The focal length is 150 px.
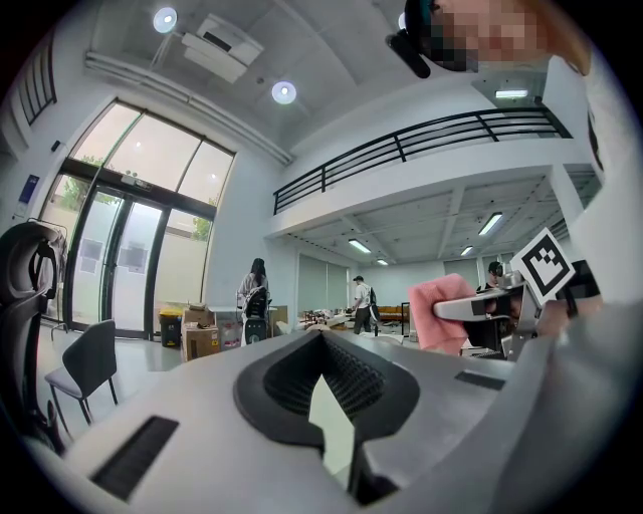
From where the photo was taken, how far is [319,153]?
11.050ft

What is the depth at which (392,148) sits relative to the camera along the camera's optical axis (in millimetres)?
2190

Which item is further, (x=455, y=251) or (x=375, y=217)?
(x=455, y=251)

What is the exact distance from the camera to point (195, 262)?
2503mm

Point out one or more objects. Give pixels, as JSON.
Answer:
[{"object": "cloth", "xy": [424, 303]}]

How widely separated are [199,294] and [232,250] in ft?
3.668

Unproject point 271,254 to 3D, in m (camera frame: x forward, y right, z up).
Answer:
(3.725, -1.210, 0.048)

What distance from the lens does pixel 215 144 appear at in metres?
2.864

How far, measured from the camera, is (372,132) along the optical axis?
254.0 centimetres

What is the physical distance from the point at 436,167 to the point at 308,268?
161.94 inches

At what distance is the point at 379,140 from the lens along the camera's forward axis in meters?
2.233

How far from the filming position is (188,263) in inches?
94.20

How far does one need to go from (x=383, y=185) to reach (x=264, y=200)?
9.644 feet

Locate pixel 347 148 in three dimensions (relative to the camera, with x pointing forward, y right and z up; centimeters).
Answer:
(286.2, 58.8, 235.2)

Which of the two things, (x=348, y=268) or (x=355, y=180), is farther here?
(x=348, y=268)

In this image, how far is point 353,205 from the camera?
2.272 m

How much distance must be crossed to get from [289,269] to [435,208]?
3744 millimetres

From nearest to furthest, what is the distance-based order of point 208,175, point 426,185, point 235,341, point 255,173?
point 426,185 < point 235,341 < point 208,175 < point 255,173
